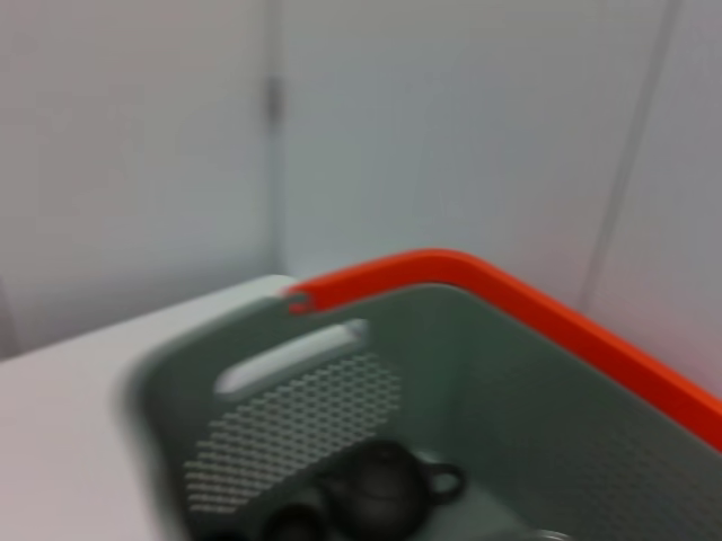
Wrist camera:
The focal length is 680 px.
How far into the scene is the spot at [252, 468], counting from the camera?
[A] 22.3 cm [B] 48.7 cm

B

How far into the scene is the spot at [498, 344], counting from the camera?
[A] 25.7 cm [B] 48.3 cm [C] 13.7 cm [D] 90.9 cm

B

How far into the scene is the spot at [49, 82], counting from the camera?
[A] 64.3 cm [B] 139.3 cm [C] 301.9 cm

A

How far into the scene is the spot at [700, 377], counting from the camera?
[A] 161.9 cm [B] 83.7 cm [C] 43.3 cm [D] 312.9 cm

C

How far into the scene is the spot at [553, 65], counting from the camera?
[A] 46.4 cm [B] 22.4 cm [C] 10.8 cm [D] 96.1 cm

A

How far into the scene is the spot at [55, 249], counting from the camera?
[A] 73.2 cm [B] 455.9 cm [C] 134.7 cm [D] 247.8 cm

A

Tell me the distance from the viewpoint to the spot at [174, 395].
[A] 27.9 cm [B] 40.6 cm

B

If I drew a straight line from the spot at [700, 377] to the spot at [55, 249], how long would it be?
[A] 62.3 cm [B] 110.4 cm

A

